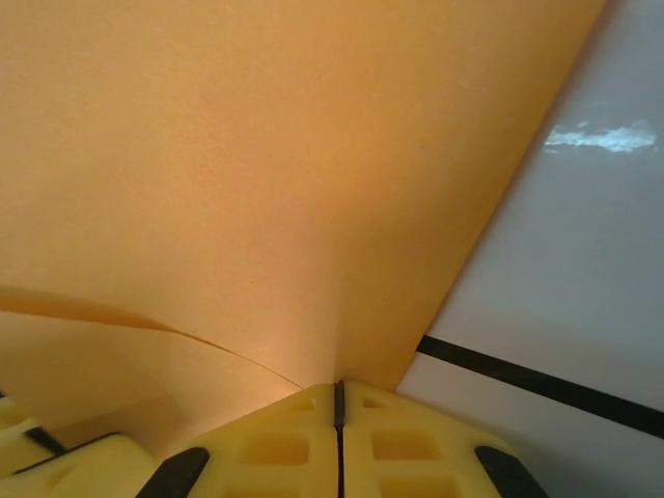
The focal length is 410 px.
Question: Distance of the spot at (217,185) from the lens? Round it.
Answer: ~3 inches.

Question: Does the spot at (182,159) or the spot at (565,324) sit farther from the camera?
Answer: The spot at (182,159).

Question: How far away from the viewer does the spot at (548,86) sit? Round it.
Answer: ~2 inches.

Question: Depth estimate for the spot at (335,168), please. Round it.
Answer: ~3 inches.

